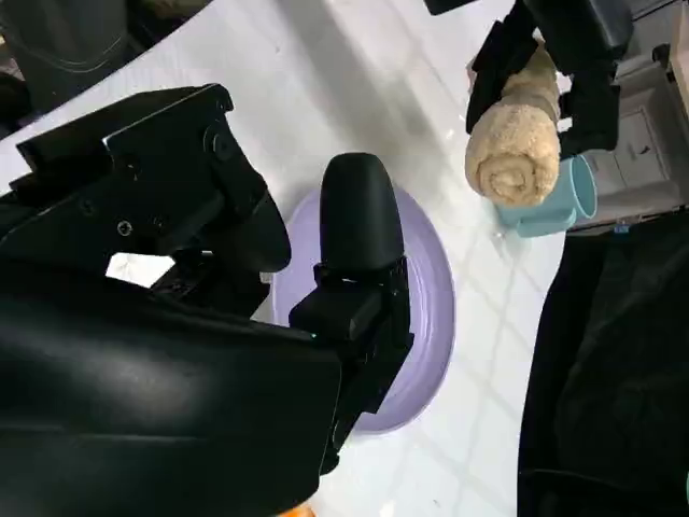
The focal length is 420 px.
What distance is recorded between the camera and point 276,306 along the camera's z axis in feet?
0.915

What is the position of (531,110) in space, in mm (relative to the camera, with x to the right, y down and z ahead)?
(121, -99, 271)

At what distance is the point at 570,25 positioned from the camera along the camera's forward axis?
9.91 inches

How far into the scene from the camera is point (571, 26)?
0.252m

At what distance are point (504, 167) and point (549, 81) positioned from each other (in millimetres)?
81

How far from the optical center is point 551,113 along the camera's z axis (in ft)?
0.919

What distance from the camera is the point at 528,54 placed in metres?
0.295

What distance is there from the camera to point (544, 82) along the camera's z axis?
0.295 metres

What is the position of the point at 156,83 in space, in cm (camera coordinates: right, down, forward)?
(-11.7, -11.2, 26.0)

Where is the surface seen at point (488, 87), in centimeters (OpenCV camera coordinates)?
(10.5, -12.8, 30.6)

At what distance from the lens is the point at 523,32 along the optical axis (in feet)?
0.949

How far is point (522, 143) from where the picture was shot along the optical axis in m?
0.263

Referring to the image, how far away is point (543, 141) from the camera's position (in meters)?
0.263

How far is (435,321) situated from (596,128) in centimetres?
20.1
